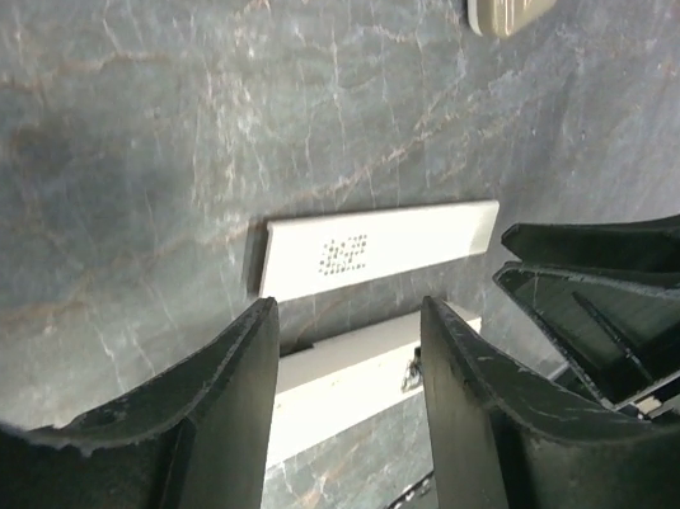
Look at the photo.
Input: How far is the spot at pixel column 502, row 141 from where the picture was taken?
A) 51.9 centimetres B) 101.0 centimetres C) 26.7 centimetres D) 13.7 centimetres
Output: C)
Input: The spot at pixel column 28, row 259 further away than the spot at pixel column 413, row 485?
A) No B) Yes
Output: A)
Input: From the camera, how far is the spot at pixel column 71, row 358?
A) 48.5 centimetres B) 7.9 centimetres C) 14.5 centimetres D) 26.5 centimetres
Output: C)
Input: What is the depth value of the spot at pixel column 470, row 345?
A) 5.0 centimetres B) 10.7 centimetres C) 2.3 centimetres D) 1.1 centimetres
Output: B)
